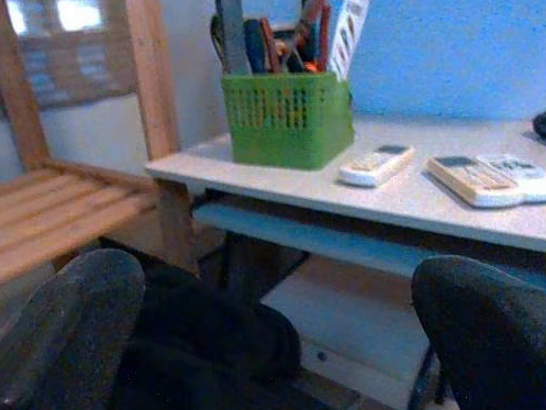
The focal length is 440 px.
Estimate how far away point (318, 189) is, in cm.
50.3
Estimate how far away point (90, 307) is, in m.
0.073
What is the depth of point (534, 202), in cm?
41.9
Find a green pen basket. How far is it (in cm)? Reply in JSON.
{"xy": [289, 121], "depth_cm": 55.2}
